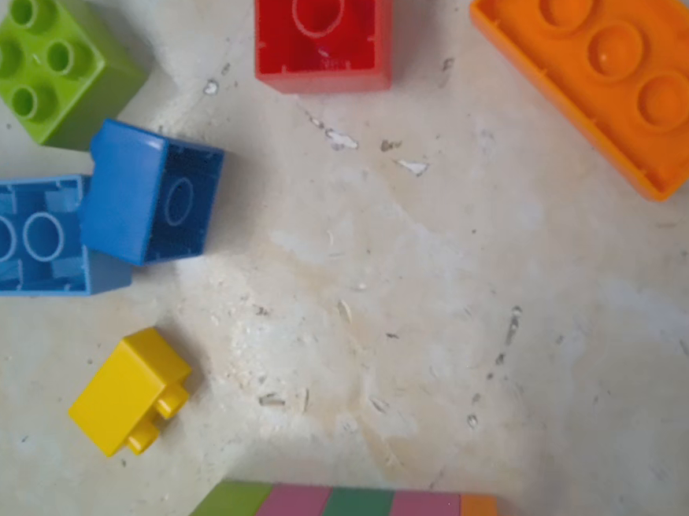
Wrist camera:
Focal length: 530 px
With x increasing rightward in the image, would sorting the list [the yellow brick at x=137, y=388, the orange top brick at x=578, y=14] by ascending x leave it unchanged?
yes
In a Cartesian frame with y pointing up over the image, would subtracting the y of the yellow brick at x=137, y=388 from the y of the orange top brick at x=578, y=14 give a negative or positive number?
positive
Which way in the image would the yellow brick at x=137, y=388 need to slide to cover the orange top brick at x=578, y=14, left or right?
right
